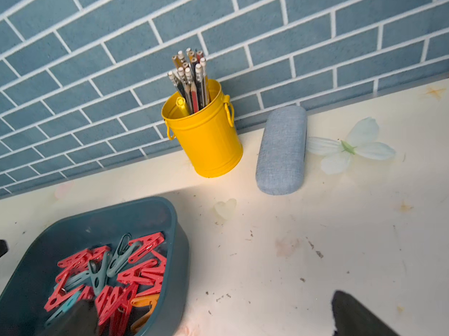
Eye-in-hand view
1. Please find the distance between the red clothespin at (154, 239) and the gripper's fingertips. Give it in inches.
10.7
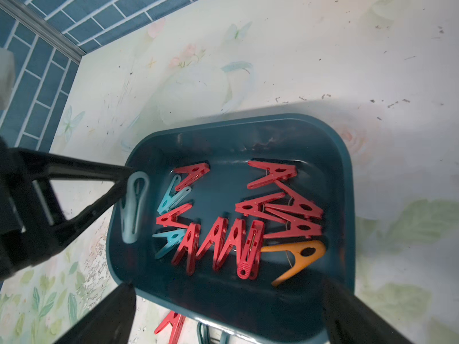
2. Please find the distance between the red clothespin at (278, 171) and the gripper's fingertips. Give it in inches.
5.9
